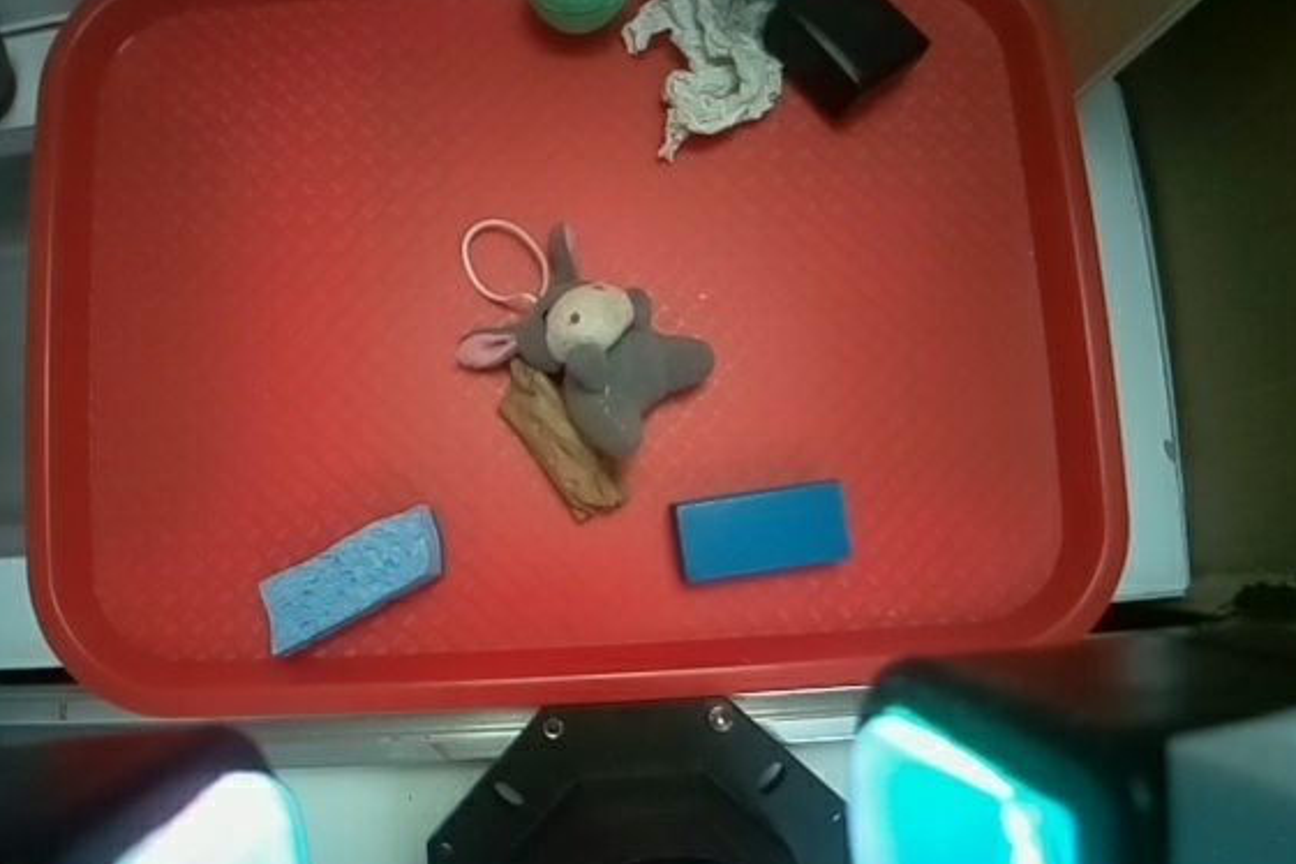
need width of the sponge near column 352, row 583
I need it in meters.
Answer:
0.027 m
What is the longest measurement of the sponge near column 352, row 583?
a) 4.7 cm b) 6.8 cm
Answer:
b
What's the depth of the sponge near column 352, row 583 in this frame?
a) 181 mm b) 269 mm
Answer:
b
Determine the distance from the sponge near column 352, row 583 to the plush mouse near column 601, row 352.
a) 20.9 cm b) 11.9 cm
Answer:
b
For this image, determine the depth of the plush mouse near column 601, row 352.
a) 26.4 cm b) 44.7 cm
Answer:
a
